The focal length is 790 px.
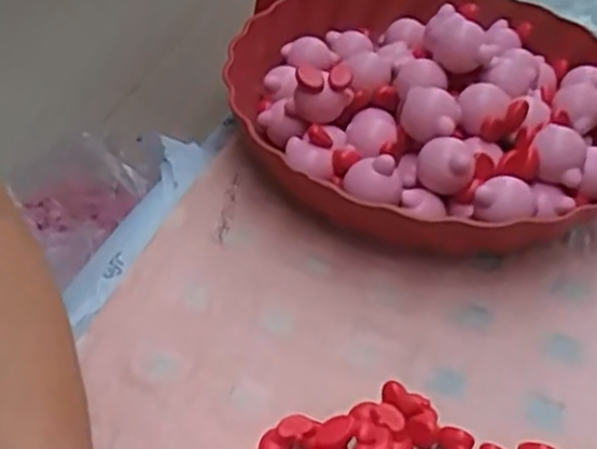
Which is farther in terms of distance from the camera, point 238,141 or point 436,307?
point 238,141

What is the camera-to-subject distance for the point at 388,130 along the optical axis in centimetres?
44.4

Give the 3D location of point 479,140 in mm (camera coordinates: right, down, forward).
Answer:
(96, -44, 424)

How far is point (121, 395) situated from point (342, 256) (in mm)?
136

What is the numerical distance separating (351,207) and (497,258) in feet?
0.29

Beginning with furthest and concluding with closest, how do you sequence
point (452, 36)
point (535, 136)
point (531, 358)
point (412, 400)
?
point (452, 36) → point (535, 136) → point (531, 358) → point (412, 400)

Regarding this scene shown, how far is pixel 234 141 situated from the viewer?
48.4 cm

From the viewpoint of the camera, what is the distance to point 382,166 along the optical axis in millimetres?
387

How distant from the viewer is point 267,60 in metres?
0.50

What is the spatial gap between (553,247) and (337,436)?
0.17m

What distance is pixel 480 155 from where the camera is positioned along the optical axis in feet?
1.36

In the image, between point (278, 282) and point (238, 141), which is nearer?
point (278, 282)

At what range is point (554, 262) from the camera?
16.68 inches

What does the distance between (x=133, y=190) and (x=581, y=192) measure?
2.983 ft

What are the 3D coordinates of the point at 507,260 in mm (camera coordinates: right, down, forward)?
(109, 19, 421)

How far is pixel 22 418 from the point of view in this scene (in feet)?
0.91

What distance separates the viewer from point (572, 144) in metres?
0.41

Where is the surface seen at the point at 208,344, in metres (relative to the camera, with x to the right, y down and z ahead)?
(-0.042, 0.056, 0.368)

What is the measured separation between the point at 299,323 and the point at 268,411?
5.3 cm

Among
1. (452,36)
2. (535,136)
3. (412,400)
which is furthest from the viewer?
(452,36)

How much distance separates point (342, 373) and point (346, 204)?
8.2 cm

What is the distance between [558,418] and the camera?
0.36m

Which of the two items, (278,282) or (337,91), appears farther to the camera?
(337,91)
